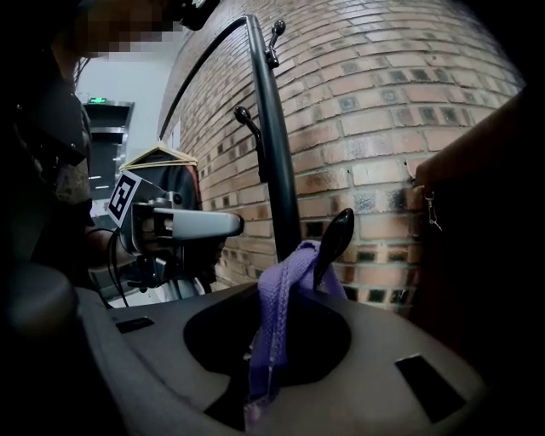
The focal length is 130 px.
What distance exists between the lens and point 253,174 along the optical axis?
43.3 centimetres

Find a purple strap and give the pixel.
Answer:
(278, 298)

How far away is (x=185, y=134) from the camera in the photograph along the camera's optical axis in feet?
2.474

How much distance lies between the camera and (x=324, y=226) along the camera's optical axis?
1.051 ft

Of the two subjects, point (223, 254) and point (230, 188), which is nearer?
point (230, 188)

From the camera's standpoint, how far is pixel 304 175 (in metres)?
0.330

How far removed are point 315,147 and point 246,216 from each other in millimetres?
330

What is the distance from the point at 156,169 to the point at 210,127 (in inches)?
14.96

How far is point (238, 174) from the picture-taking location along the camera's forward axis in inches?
18.83

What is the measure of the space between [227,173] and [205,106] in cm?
52.4

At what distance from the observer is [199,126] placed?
619 mm

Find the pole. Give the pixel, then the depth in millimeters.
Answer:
[278,154], 112 millimeters

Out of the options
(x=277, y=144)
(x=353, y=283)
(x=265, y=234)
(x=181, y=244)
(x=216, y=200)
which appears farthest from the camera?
(x=216, y=200)

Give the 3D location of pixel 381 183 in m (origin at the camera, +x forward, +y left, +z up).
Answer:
(0.229, -0.239, 0.076)

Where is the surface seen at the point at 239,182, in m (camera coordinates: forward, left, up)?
(0.478, 0.129, 0.136)

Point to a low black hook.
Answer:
(333,242)

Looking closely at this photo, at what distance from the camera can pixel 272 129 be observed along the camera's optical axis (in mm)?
110

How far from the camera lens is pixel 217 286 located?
74.0 centimetres

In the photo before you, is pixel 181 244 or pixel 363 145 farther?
pixel 363 145

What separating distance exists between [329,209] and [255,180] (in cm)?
26.1
